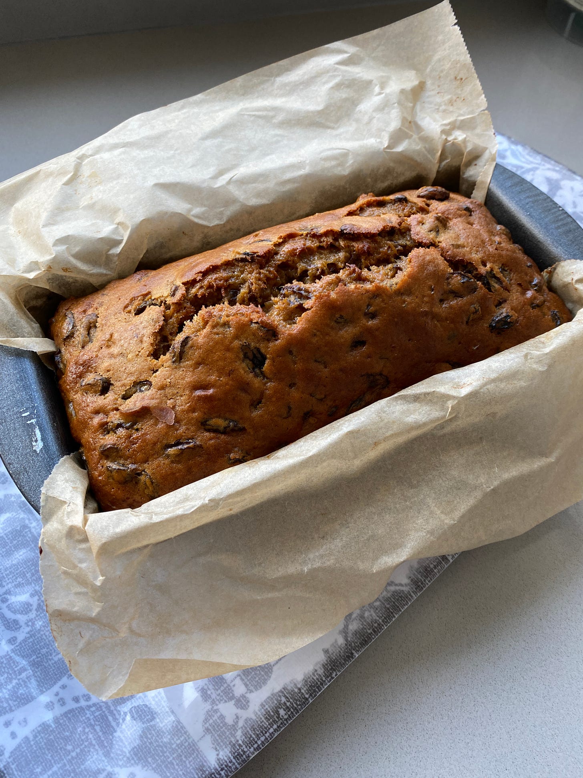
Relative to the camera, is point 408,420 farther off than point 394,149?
No
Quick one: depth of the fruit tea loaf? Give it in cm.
About 38 centimetres
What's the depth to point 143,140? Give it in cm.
About 44 centimetres
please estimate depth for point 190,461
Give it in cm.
About 37 centimetres
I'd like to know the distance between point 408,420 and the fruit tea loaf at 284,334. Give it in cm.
About 6 centimetres
